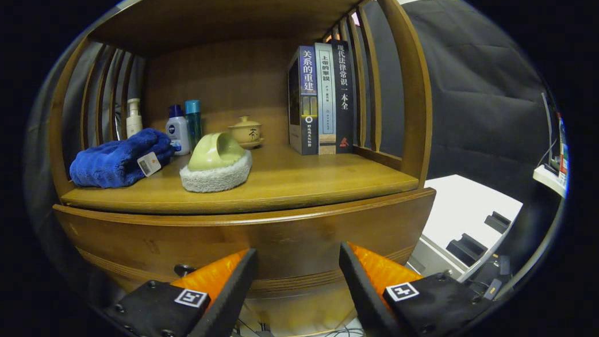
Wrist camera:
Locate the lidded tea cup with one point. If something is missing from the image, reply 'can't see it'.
column 246, row 131
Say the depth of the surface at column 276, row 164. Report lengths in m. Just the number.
0.293
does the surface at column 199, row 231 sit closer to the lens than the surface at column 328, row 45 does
yes
